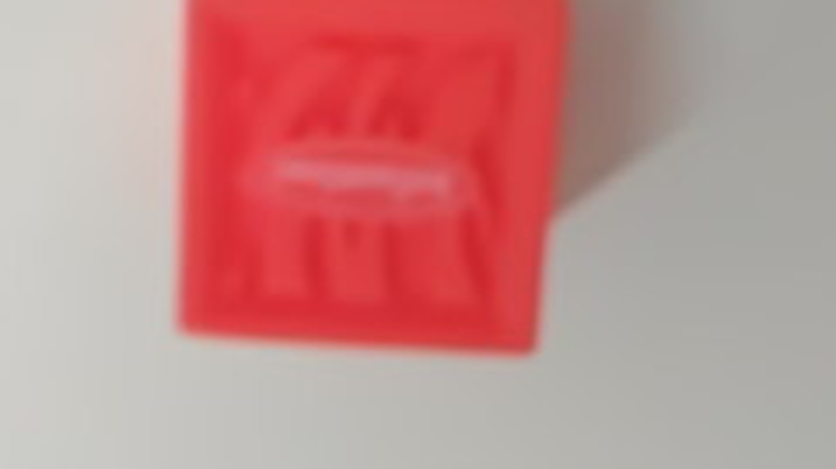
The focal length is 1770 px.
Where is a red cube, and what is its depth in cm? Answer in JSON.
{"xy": [369, 82], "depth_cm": 25.1}
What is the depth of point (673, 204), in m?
0.305
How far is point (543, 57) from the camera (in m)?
0.250
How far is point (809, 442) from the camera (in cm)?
31.9
